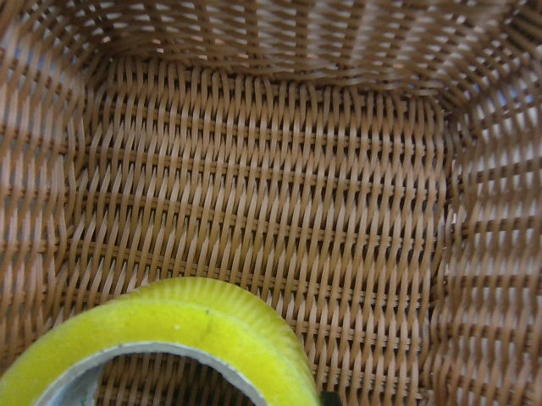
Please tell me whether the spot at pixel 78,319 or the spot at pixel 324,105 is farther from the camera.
The spot at pixel 324,105.
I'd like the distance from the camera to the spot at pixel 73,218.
18 centimetres.
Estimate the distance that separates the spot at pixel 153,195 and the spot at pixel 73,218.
4 centimetres.
